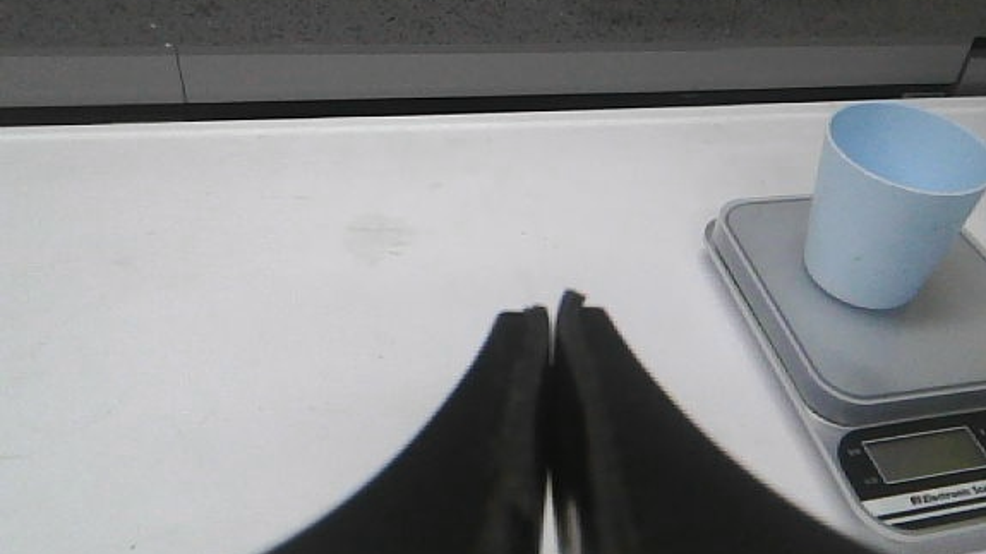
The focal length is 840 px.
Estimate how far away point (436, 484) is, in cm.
7.3
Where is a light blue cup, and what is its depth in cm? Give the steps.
Position in the image: (875, 246)
Edge pixels: (836, 298), (929, 114)
Size in pixels = √((929 − 836)² + (298 − 114)²) = 206 px
True size ≈ 9.9 cm
Depth = focal length × true size / size in pixels = 840 × 9.9 / 206 = 40.4 cm
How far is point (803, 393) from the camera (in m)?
0.389
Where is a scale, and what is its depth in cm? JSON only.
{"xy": [947, 412], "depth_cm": 38.6}
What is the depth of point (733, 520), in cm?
6.6
